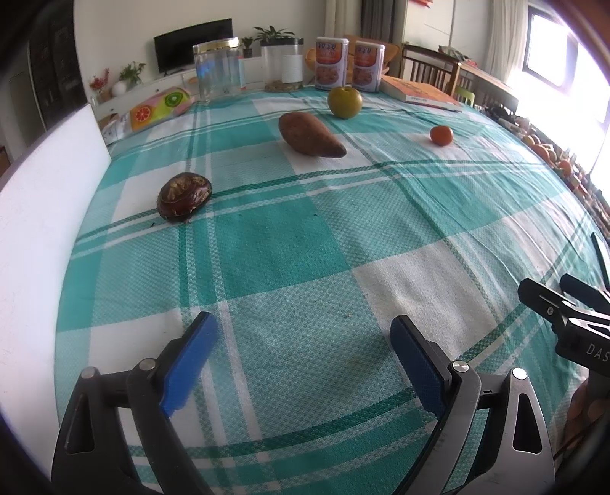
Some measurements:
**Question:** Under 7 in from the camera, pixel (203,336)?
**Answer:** Yes

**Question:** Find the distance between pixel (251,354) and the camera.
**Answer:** 4.1 in

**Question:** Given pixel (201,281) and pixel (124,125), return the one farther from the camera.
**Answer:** Pixel (124,125)

